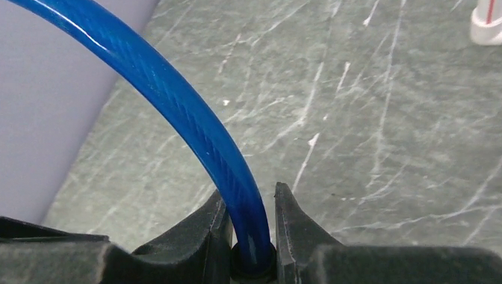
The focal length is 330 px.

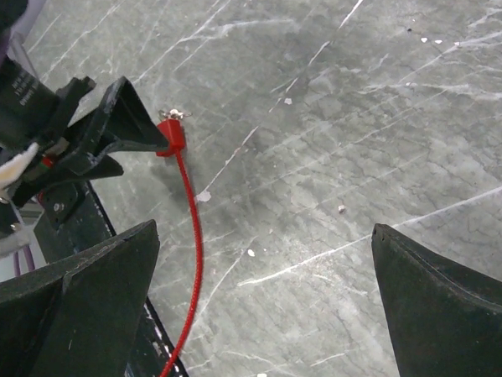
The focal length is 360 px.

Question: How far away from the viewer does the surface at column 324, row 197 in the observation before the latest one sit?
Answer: 16 in

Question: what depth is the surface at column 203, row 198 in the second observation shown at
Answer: 15 in

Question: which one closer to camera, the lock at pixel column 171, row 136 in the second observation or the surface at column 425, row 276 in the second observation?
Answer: the surface at column 425, row 276 in the second observation

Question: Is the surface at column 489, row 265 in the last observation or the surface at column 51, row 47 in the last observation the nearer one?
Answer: the surface at column 489, row 265 in the last observation

